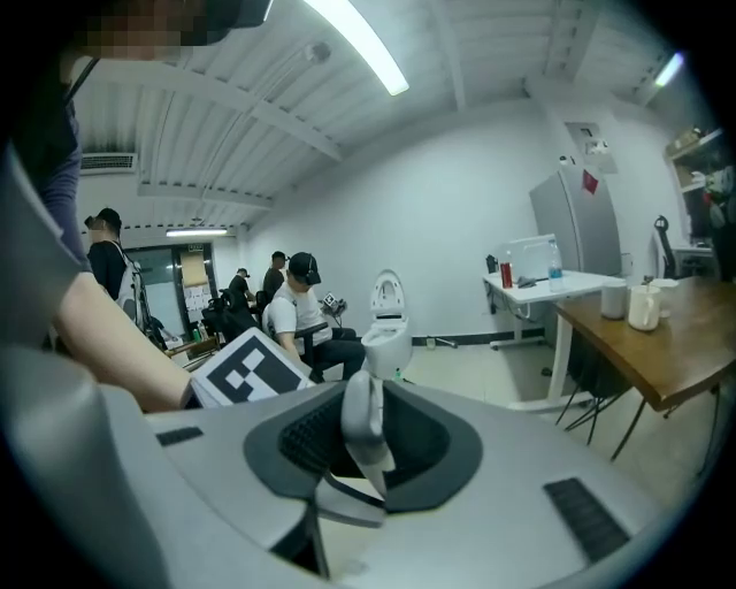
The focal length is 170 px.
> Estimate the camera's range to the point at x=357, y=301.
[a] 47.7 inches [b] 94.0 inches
b
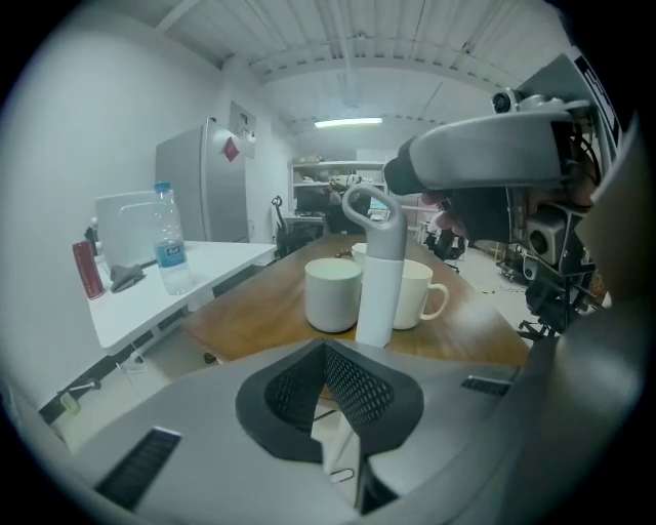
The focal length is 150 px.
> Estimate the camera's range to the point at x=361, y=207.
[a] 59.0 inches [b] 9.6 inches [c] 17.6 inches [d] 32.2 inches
a
